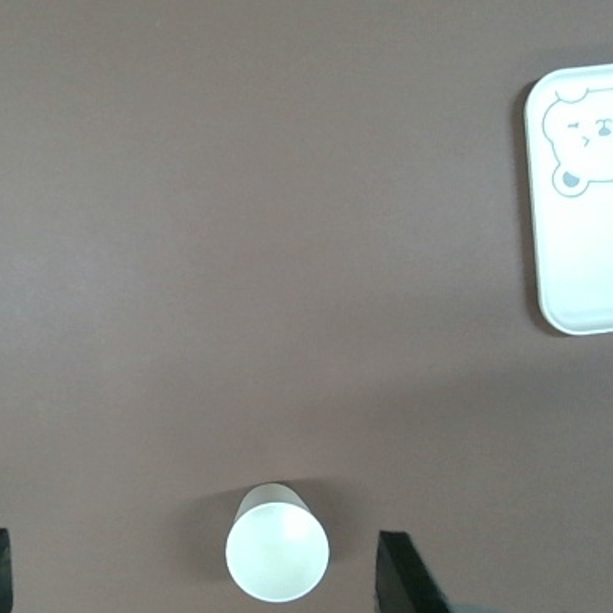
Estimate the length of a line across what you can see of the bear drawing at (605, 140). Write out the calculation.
Actual size ≈ 7.6 cm
Opposite edges: (601, 90), (609, 181)
Size in the image = sqrt((609 - 601)^2 + (181 - 90)^2) = 91 px
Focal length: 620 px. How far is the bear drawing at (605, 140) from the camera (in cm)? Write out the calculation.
Depth = focal length * actual size / size in the image = 620 * 7.6 / 91 = 51.8 cm
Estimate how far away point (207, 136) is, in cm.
52.7
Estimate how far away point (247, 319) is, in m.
0.535
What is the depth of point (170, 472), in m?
0.544
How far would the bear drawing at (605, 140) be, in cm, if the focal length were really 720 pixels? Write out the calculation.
Depth = focal length * actual size / size in the image = 720 * 7.6 / 91 = 60.1 cm
